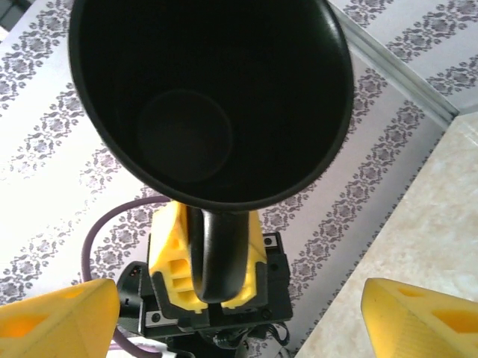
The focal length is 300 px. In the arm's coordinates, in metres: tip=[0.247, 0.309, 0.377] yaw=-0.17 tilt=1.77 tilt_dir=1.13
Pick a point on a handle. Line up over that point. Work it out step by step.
Handle: pixel (216, 253)
Spot straight below the gripper: below the picture
Gap right in the picture ≈ 0.004 m
Gap up in the picture ≈ 0.005 m
Picture right, in the arm's axes = (cos(yaw), sin(yaw)) = (cos(-0.17), sin(-0.17)) = (0.986, -0.169)
Picture up, in the arm's axes = (-sin(yaw), cos(yaw)) = (0.169, 0.986)
Move = gap right × picture right + gap up × picture up = 0.004 × (0.986, -0.169) + 0.005 × (0.169, 0.986) = (0.005, 0.004) m
Target = tip + move = (0.247, 0.309) + (0.005, 0.004) = (0.252, 0.313) m
Length of the move = √(0.005² + 0.004²) = 0.006 m
Lined up to begin with (within 0.02 m)? 0.006 < 0.02, so yes
